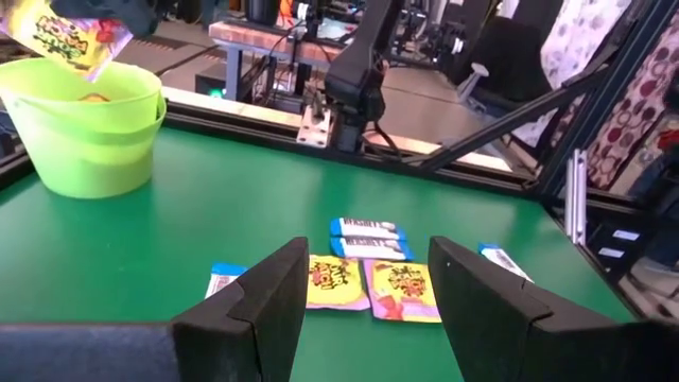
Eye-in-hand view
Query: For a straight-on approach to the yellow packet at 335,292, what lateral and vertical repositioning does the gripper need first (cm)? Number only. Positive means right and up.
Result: (-1.7, -14.3)
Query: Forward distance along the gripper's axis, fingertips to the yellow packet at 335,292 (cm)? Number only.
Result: 17.8
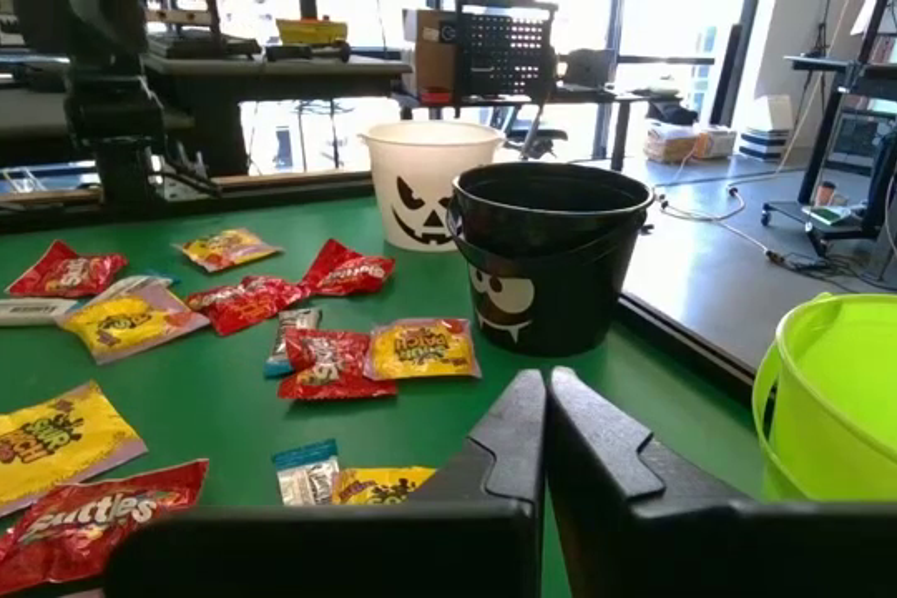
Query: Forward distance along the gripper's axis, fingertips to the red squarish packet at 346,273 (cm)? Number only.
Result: 37.2
